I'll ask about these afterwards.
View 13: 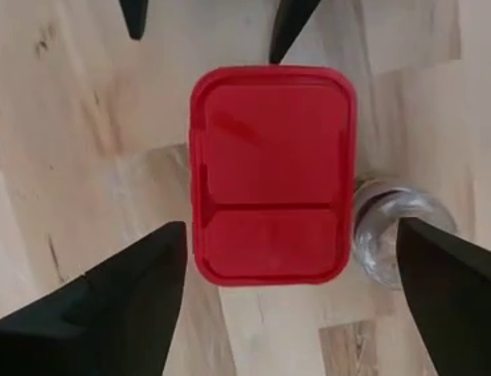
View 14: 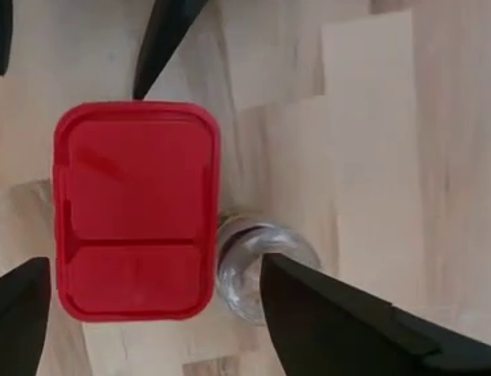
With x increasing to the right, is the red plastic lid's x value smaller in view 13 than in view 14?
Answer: no
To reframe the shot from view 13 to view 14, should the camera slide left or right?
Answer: right
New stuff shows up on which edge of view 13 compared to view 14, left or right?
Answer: left
